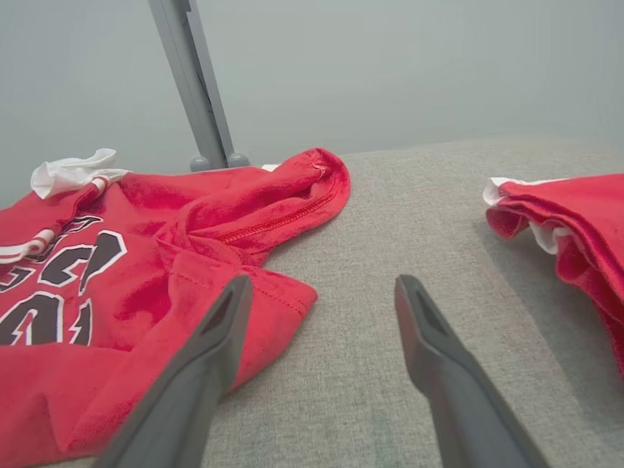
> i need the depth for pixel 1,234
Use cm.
The camera is 24.5 cm from pixel 1,234.
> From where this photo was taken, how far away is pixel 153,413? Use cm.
Roughly 6.0 cm.
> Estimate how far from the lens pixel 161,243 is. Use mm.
197 mm from the camera.
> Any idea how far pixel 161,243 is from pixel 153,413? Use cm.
~15.1 cm
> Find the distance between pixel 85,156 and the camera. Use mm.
Its depth is about 662 mm.
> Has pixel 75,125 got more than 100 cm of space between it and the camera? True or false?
False.
